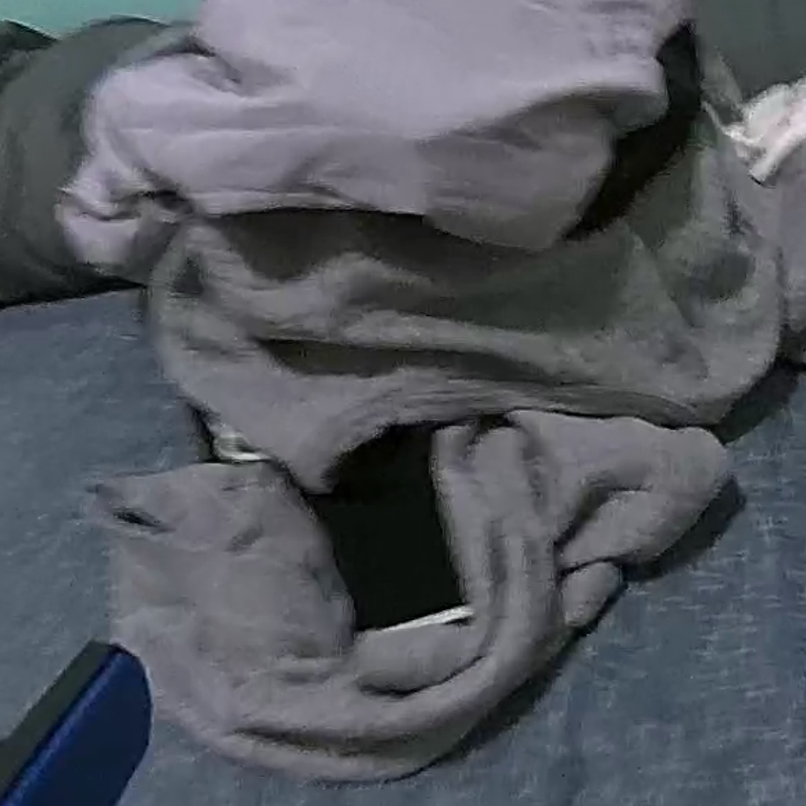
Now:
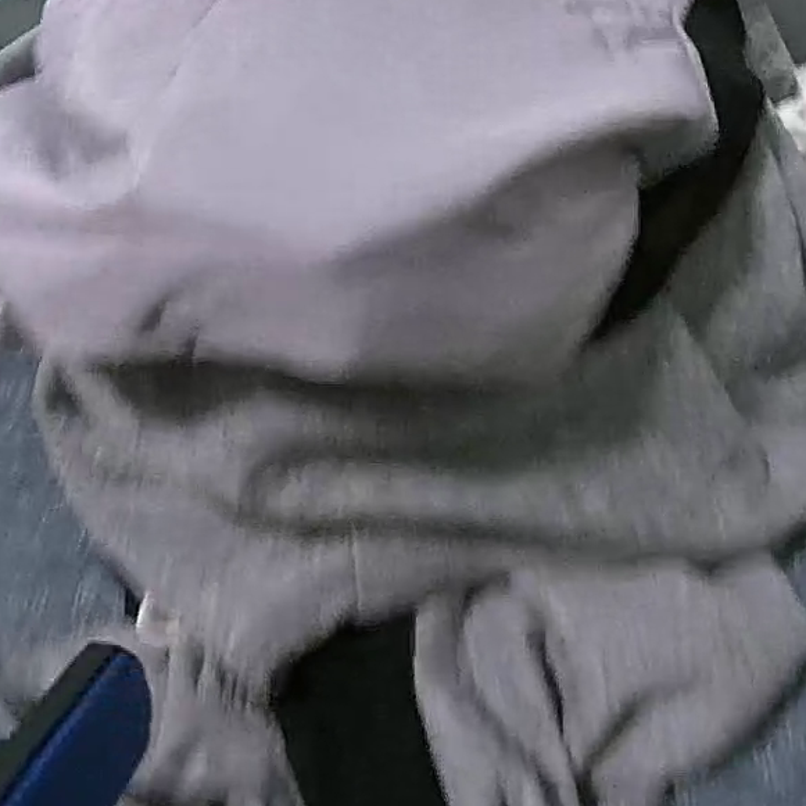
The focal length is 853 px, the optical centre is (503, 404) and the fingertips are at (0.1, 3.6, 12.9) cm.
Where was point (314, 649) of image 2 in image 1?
[362, 447]
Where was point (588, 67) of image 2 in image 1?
[583, 60]
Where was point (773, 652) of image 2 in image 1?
[700, 470]
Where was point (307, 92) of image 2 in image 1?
[407, 57]
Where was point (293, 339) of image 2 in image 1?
[389, 192]
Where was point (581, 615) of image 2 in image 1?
[560, 432]
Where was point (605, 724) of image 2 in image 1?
[575, 505]
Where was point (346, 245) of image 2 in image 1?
[429, 135]
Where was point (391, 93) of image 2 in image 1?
[459, 64]
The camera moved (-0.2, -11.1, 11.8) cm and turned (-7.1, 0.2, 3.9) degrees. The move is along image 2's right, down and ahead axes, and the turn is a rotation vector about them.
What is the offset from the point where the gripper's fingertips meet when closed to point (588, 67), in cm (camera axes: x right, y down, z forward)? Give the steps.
Same point in image 1: (583, 60)
Lens distortion: too large to triangulate
Depth by eye ≈ 23.5 cm
Right of the camera ≈ 2.5 cm
Down from the camera ≈ -9.9 cm
Offset = (right, down, depth) - fingertips = (2.5, -9.9, 23.5) - (0.1, 3.6, 12.9) = (2.4, -13.5, 10.6) cm
Between the fingers? no
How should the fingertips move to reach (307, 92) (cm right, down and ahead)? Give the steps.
Same point in image 1: (407, 57)
Lens distortion: too large to triangulate
Depth by eye ≈ 22.6 cm
Right of the camera ≈ -5.6 cm
Down from the camera ≈ -8.9 cm
Offset = (right, down, depth) - fingertips = (-5.6, -8.9, 22.6) - (0.1, 3.6, 12.9) = (-5.7, -12.5, 9.7) cm
Between the fingers? no
